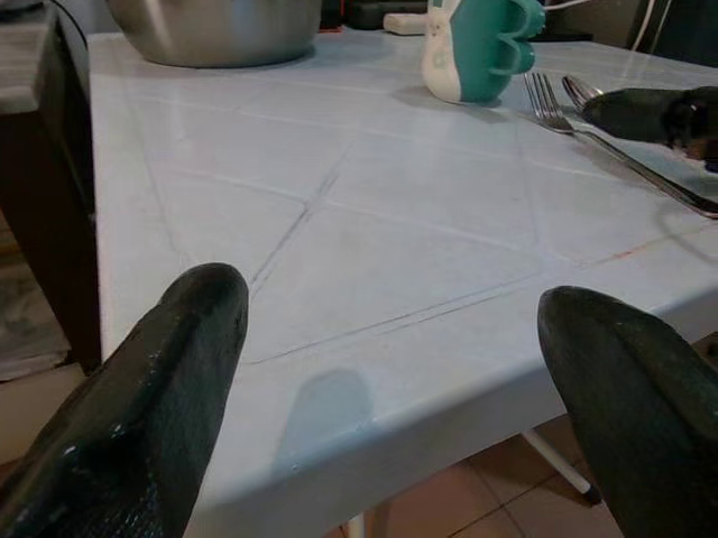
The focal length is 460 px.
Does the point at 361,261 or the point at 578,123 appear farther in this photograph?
the point at 578,123

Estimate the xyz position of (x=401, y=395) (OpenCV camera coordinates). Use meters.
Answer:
(0.012, 0.038, 0.137)

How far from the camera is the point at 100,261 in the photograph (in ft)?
0.622

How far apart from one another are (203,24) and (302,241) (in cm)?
36.7

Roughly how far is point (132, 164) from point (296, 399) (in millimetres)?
204

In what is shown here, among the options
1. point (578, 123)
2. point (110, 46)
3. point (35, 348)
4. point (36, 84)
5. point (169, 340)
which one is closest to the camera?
point (169, 340)

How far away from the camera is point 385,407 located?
13.3 centimetres

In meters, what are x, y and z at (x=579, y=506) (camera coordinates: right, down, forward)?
(0.411, 0.451, 0.864)

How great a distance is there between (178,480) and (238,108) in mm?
350

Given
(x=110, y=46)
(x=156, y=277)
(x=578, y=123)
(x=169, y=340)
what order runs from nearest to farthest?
(x=169, y=340)
(x=156, y=277)
(x=578, y=123)
(x=110, y=46)

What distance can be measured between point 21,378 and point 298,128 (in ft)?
2.577

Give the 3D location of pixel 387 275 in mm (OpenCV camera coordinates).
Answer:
(10, 3, 187)

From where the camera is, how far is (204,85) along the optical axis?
43.0 centimetres

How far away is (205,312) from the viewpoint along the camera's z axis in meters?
0.078

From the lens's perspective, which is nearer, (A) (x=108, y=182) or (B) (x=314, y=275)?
(B) (x=314, y=275)

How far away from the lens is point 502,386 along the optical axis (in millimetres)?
146

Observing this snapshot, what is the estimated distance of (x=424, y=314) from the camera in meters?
0.168

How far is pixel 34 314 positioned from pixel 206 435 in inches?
38.62

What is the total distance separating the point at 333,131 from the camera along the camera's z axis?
32.9 cm

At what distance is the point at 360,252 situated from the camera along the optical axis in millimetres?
200

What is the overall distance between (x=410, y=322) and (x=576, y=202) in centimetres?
14.2

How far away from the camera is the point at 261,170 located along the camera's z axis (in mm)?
267

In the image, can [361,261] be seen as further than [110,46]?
No
